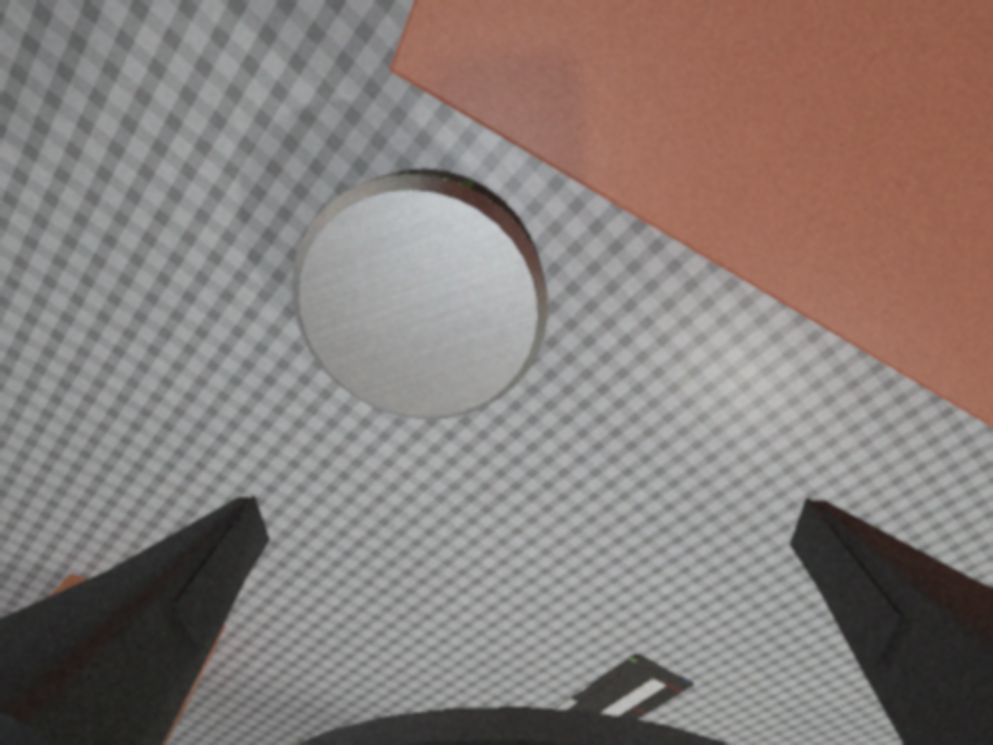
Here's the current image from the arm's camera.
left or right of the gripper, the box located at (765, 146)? right
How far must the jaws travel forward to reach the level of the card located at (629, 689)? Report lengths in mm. roughly 112 mm
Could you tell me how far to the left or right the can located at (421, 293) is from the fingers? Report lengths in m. 0.032 m left
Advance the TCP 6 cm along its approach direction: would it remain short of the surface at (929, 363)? no
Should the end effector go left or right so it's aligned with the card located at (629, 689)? right
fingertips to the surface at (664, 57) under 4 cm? no
